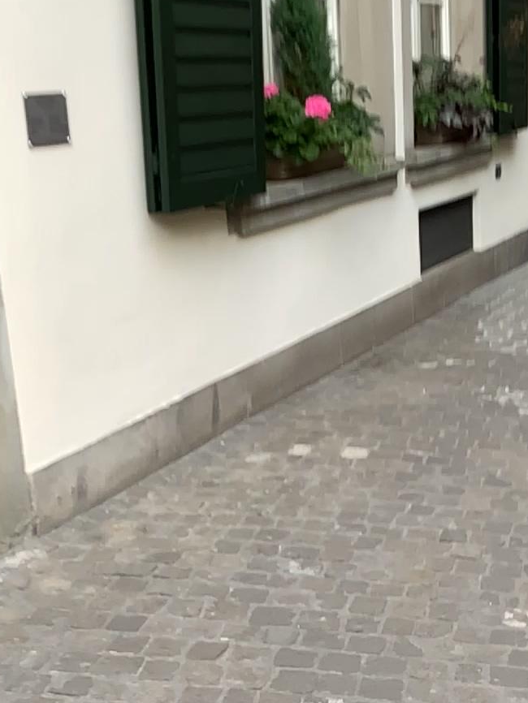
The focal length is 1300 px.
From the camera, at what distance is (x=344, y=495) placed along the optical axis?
13.8ft

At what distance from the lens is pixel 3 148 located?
379 centimetres

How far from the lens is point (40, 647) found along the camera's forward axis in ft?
10.4

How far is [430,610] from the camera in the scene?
11.0 feet

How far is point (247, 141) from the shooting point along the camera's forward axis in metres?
4.96

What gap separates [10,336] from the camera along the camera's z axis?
3.77m

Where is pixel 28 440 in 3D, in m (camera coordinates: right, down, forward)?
(-0.70, 0.27, 3.89)

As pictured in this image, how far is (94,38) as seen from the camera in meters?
4.09

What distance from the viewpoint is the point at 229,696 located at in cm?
292

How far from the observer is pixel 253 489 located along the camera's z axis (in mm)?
4264
